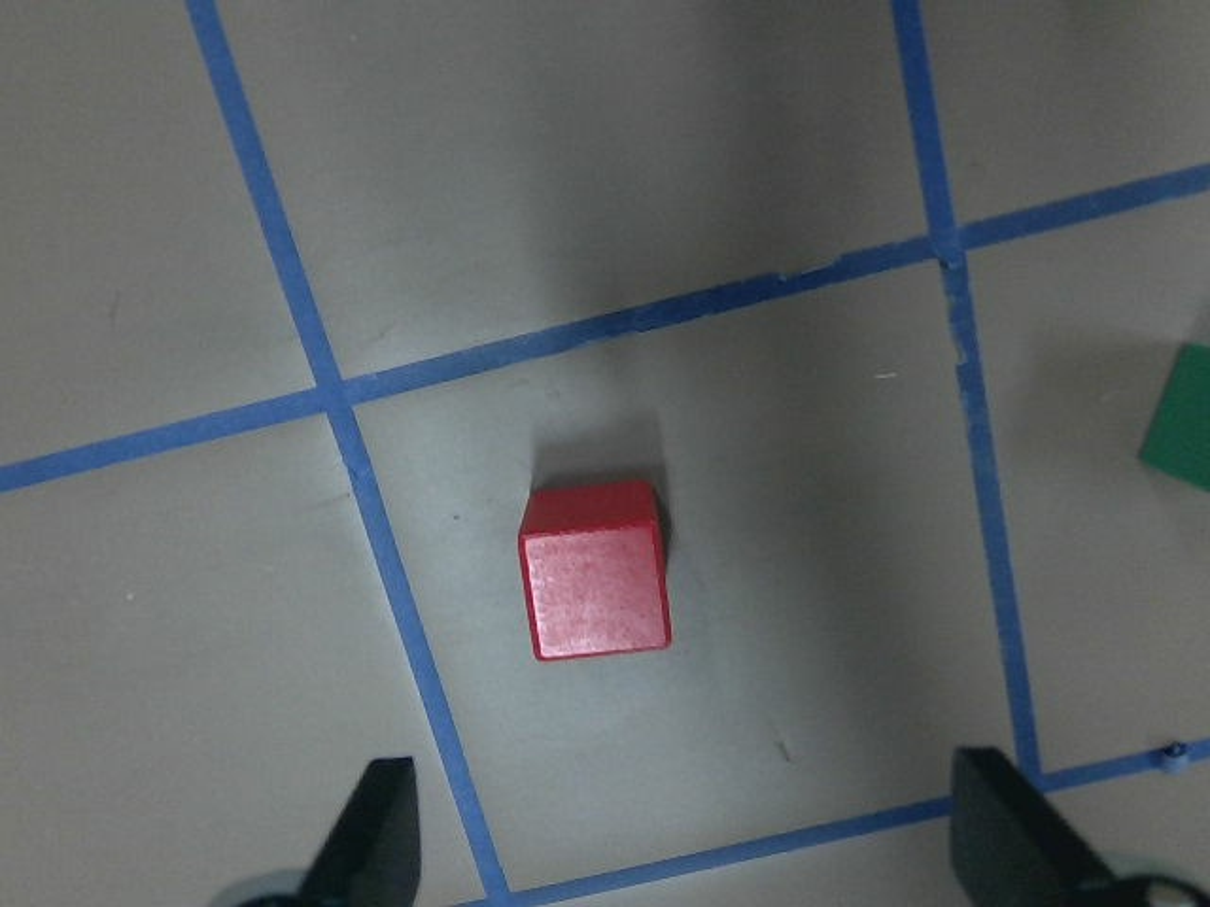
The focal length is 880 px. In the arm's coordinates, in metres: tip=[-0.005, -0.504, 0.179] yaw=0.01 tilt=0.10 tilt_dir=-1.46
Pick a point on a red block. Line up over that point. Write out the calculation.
Red block: at (590, 543)
Spot straight below the gripper: (645, 540)
Gap right in the image: about -0.018 m
Gap up in the image: about -0.001 m
Image right, in the arm's axes = (cos(yaw), sin(yaw)) = (cos(0.01), sin(0.01)) = (1.000, 0.010)
Image up, in the arm's axes = (-sin(yaw), cos(yaw)) = (-0.010, 1.000)
Move = gap right * image right + gap up * image up = -0.018 * (1.000, 0.010) + (-0.001) * (-0.010, 1.000) = (-0.018, -0.001) m
New position = tip + move = (-0.005, -0.504) + (-0.018, -0.001) = (-0.023, -0.505) m
Distance to move = sqrt((-0.018)^2 + (-0.001)^2) = 0.018 m
Lined up to begin with (within 0.02 m)? 0.018 < 0.02, so yes
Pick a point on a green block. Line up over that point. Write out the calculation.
Green block: at (1178, 439)
Spot straight below the gripper: (645, 540)
Gap right in the image: about 0.198 m
Gap up in the image: about 0.025 m
Image right, in the arm's axes = (cos(yaw), sin(yaw)) = (cos(0.01), sin(0.01)) = (1.000, 0.010)
Image up, in the arm's axes = (-sin(yaw), cos(yaw)) = (-0.010, 1.000)
Move = gap right * image right + gap up * image up = 0.198 * (1.000, 0.010) + 0.025 * (-0.010, 1.000) = (0.198, 0.027) m
New position = tip + move = (-0.005, -0.504) + (0.198, 0.027) = (0.193, -0.477) m
Distance to move = sqrt(0.198^2 + 0.027^2) = 0.200 m
Lined up to begin with (within 0.02 m)? 0.200 >= 0.02, so no
